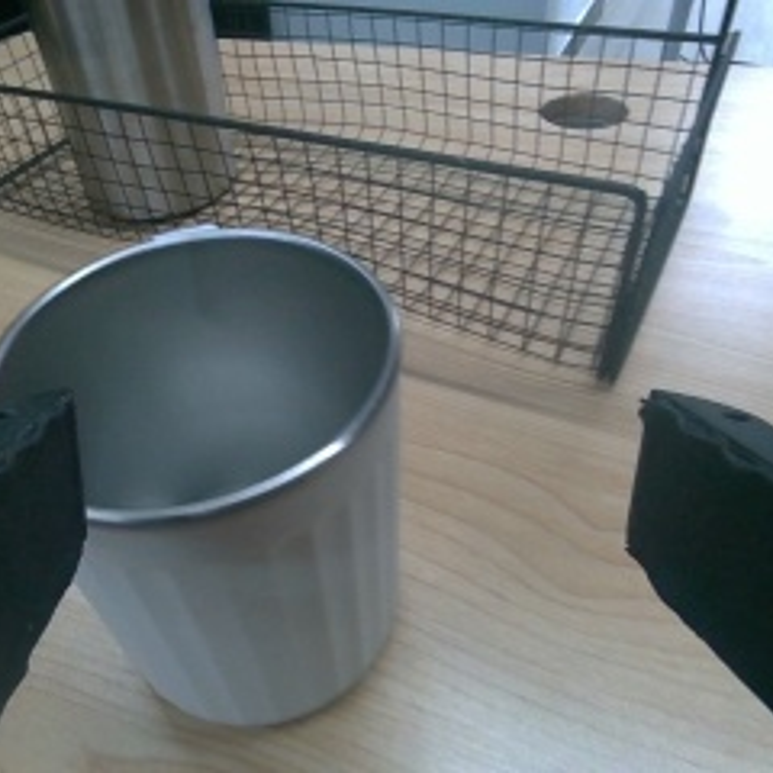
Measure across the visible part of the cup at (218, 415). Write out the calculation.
Physical span ≈ 12.3 cm
Edge pixels: (125, 253), (366, 672)
Apparent span = sqrt((366 - 125)^2 + (672 - 253)^2) = 483 px
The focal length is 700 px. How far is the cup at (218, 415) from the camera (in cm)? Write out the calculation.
Depth = focal length * physical span / apparent span = 700 * 12.3 / 483 = 17.8 cm
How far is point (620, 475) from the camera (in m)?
0.229
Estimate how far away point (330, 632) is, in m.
0.156
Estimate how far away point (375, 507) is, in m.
0.141
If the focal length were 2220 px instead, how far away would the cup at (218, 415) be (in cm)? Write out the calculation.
Depth = focal length * physical span / apparent span = 2220 * 12.3 / 483 = 56.5 cm
